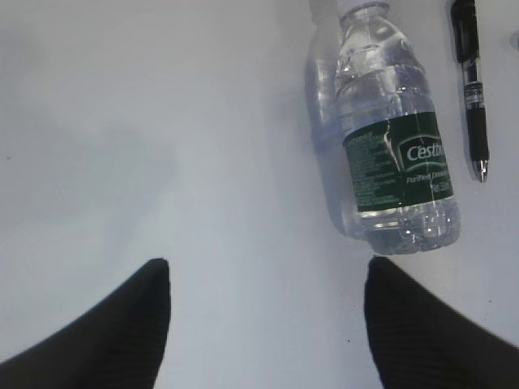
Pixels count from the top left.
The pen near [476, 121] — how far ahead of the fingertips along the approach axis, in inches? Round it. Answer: About 7 inches.
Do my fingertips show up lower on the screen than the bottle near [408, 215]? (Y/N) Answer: Y.
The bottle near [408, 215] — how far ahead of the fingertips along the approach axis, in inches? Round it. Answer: About 5 inches.
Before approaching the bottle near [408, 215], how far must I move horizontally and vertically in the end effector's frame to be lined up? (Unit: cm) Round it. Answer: Right by 9 centimeters, down by 3 centimeters.
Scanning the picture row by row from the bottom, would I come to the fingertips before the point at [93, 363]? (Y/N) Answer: N.
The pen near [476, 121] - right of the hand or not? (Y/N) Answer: Y.
